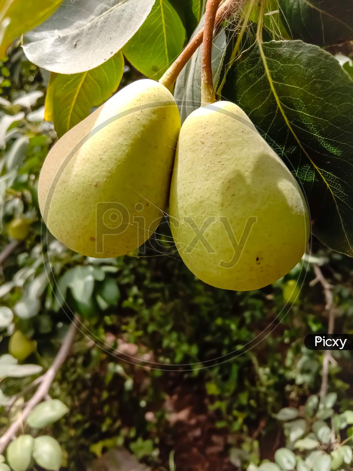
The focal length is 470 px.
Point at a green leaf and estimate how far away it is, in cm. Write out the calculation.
Pixel: (80, 93)
Edge pixels: (46, 119), (123, 61)
Apparent size = √((123 - 46)² + (119 - 61)²) = 96 px
Real size ≈ 5.9 cm
Depth = focal length × real size / apparent size = 470 × 5.9 / 96 = 28.9 cm
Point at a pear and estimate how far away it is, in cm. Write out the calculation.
Pixel: (234, 203)
Edge pixels: (206, 107), (258, 288)
Apparent size = √((258 - 206)² + (288 - 107)²) = 188 px
Real size ≈ 8.5 cm
Depth = focal length × real size / apparent size = 470 × 8.5 / 188 = 21.2 cm
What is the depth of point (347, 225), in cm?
24.6
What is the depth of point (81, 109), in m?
0.290
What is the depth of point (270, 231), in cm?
20.7
